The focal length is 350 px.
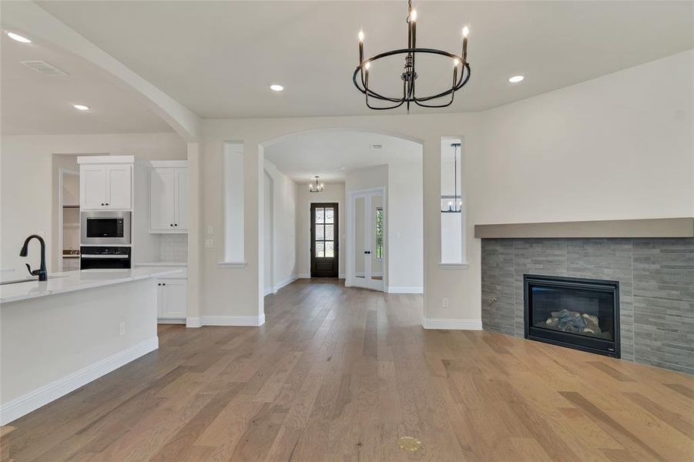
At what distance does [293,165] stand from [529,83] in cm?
534

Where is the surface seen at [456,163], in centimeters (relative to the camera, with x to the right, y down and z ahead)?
(224, -138, 721)

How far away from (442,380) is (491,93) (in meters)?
3.19

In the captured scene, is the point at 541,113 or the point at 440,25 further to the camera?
the point at 541,113

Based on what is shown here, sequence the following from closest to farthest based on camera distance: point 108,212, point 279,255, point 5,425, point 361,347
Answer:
1. point 5,425
2. point 361,347
3. point 108,212
4. point 279,255

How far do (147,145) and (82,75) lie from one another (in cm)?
205

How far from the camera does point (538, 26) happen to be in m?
2.78

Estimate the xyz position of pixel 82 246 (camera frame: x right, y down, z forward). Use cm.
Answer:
(-371, 21, 493)

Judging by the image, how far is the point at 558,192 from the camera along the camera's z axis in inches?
159

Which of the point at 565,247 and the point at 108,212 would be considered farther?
the point at 108,212

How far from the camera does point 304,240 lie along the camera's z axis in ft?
35.6

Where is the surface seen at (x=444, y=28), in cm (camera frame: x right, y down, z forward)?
(78, -161, 279)

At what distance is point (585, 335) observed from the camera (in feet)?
12.6

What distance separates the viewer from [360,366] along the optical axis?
334 cm

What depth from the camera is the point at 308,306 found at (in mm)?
6266

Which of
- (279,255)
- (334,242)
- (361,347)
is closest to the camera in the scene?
(361,347)

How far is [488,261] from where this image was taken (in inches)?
183

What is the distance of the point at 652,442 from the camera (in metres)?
2.10

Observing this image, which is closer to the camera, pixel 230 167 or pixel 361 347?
pixel 361 347

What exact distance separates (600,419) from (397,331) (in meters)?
2.49

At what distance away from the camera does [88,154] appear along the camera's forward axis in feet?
18.8

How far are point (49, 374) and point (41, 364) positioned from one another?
0.12 metres

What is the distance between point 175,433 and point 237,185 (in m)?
4.30
